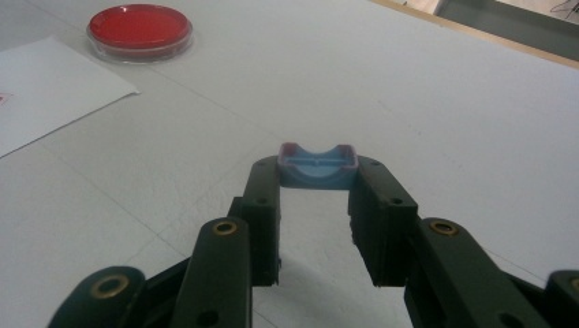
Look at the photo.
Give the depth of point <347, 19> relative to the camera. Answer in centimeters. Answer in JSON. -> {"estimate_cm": 33.4}
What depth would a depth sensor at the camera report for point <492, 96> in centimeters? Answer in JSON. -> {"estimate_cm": 26.1}
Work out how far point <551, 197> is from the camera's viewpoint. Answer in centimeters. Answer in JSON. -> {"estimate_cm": 18.6}
